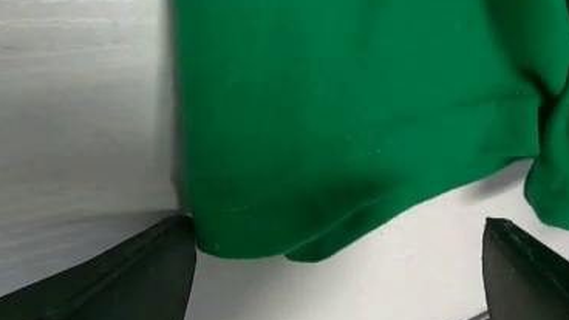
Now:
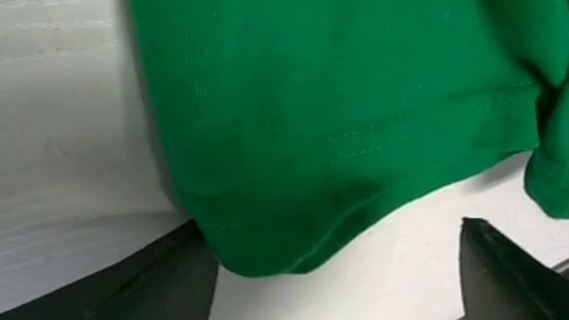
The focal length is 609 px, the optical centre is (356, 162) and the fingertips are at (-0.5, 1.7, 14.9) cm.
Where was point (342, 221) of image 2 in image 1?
[357, 217]
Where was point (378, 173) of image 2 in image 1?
[389, 172]
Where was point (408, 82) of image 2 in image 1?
[421, 87]
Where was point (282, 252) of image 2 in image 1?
[286, 240]
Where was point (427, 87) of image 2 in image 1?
[437, 93]
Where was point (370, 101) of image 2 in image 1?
[386, 103]
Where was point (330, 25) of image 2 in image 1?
[353, 29]
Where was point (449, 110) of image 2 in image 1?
[456, 116]
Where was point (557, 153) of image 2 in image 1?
[553, 161]
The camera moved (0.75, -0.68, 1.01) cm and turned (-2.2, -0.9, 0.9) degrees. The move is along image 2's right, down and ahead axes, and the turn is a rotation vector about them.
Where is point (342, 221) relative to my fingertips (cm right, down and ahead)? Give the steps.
In image 1: (357, 217)
Lens distortion: small
With the camera's turn undone = (357, 217) rotated by (2.2, 0.9, -0.9) degrees = (367, 193)
Disparity in y = 193 − 221 = -28 px
Pixels from centre = 193 − 162 = 31 px
Depth = (focal length × move down − pixels from centre × move ahead) ÷ disparity = (609 × (-0.68) − 31 × 1.01) ÷ (-28) = (-414.12 − 31.31) ÷ (-28) = -445.43 ÷ (-28) = 15.9 cm
Right of the camera = (x − centre x) × depth ÷ focal length = (342 − 356) × 15.9 ÷ 609 = -0.4 cm
Down from the camera = (y − centre y) × depth ÷ focal length = (221 − 162) × 15.9 ÷ 609 = 1.5 cm
Offset = (right, down, depth) − fingertips = (-0.4, 1.5, 15.9) − (-0.5, 1.7, 14.9) = (0.1, -0.2, 1.0) cm
Would closing now pinch that exact spot? maybe
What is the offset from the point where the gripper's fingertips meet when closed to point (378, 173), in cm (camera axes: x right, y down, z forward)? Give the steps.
In image 1: (389, 172)
Lens distortion: small
With the camera's turn undone = (389, 172) rotated by (2.2, 0.9, -0.9) degrees = (399, 148)
Disparity in y = 148 − 173 = -25 px
Pixels from centre = 148 − 162 = -14 px
Depth = (focal length × move down − pixels from centre × move ahead) ÷ disparity = (609 × (-0.68) − (-14) × 1.01) ÷ (-25) = (-414.12 − (-14.14)) ÷ (-25) = -399.98 ÷ (-25) = 16.0 cm
Right of the camera = (x − centre x) × depth ÷ focal length = (378 − 356) × 16.0 ÷ 609 = 0.6 cm
Down from the camera = (y − centre y) × depth ÷ focal length = (173 − 162) × 16.0 ÷ 609 = 0.3 cm
Offset = (right, down, depth) − fingertips = (0.6, 0.3, 16.0) − (-0.5, 1.7, 14.9) = (1.1, -1.4, 1.1) cm
Would closing now pinch that exact spot? no
